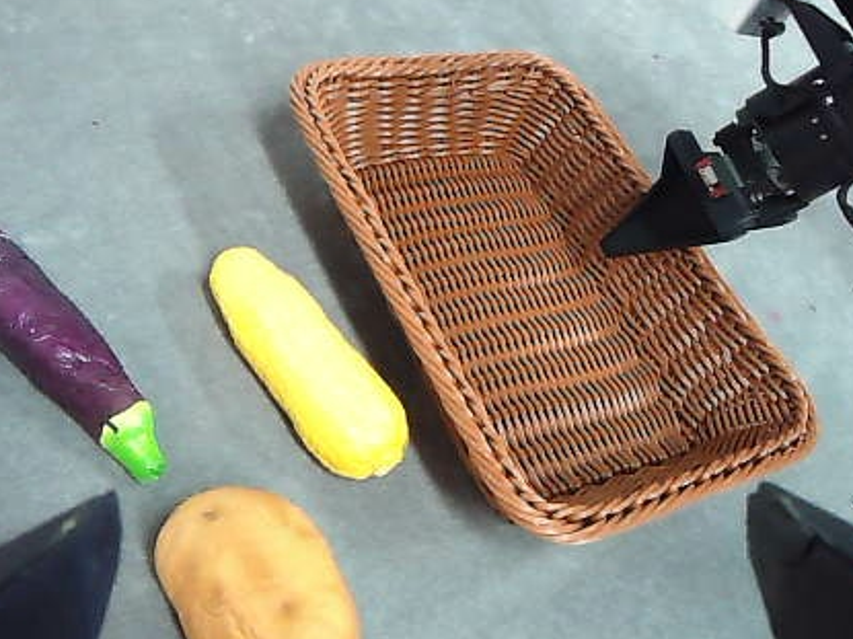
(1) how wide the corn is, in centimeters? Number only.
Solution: 4.5
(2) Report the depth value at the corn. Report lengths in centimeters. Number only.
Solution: 42.2
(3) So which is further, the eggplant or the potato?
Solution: eggplant
